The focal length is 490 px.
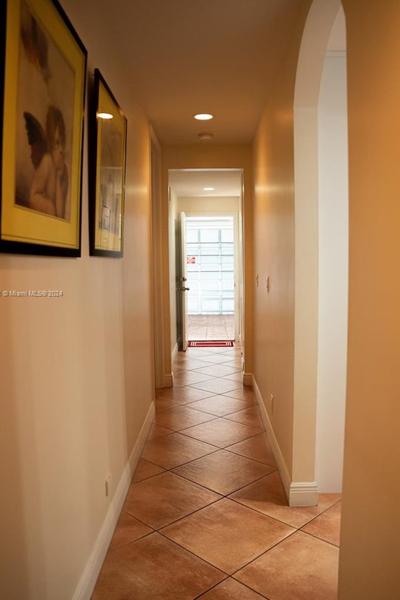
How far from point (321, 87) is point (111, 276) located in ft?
5.05

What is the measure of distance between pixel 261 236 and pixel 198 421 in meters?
1.69

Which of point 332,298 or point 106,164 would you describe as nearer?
point 106,164

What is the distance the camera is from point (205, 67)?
9.63 ft

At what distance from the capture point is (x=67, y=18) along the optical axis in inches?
61.9

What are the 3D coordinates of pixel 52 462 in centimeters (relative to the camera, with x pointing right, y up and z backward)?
(-47, -52, -157)

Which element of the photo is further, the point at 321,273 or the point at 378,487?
the point at 321,273

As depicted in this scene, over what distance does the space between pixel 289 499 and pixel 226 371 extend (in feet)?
10.8

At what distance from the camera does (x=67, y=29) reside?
1.58 m

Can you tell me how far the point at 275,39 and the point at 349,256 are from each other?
1593 millimetres

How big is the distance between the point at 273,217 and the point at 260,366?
1570 mm

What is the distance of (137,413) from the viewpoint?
3.39m

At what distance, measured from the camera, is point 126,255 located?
9.94ft

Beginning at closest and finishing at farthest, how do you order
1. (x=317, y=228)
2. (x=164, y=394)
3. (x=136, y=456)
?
(x=317, y=228)
(x=136, y=456)
(x=164, y=394)

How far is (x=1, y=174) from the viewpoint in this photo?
1118mm

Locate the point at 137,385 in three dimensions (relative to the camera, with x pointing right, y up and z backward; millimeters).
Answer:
(-432, -594, -3379)

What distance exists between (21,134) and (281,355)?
2.28 m

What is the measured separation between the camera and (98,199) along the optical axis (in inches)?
84.1

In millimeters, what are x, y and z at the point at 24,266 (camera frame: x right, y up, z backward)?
(-483, 91, -1342)

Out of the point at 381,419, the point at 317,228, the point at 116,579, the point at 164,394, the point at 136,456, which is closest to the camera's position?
the point at 381,419

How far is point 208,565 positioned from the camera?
7.27ft

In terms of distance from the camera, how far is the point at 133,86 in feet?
10.6

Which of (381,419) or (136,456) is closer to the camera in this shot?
(381,419)
